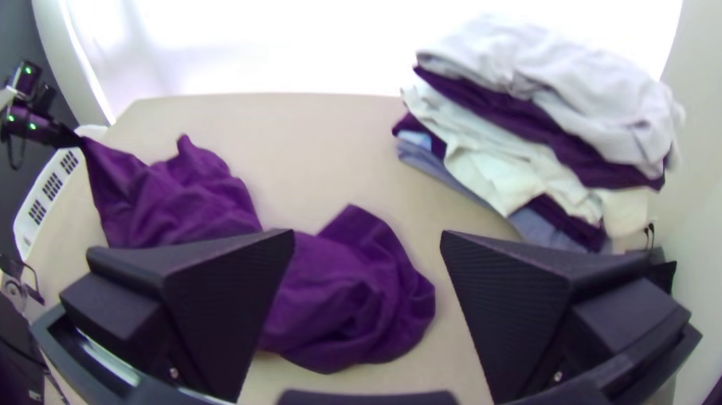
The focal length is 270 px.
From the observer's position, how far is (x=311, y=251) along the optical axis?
0.26 metres

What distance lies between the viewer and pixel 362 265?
26.5cm

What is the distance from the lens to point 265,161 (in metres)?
0.39

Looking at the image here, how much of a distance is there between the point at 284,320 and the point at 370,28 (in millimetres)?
475

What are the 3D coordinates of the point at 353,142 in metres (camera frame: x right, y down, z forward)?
(-0.011, -0.089, 0.401)

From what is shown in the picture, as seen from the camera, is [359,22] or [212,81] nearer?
[359,22]

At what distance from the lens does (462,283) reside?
95mm

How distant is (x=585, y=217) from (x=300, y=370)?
0.33m

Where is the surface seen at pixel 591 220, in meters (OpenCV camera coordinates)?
(0.241, 0.028, 0.212)

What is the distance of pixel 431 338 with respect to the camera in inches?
9.12

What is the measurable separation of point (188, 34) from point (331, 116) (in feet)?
1.53

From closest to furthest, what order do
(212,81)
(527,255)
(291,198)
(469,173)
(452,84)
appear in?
(527,255), (452,84), (469,173), (291,198), (212,81)

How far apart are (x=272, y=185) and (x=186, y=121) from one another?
328 mm

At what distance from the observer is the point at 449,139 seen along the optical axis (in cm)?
31.5

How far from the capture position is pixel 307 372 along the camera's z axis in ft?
0.72

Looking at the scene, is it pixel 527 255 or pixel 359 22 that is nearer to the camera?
pixel 527 255

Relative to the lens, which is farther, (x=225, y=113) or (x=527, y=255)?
(x=225, y=113)

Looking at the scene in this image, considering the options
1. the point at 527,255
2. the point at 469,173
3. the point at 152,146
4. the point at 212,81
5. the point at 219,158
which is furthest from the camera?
the point at 212,81

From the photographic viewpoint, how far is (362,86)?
0.52 metres

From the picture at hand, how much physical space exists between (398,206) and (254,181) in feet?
0.67

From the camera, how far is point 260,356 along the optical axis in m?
0.23

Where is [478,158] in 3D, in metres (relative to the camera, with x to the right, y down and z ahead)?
(0.134, -0.048, 0.289)

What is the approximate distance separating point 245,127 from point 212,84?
11.41 inches
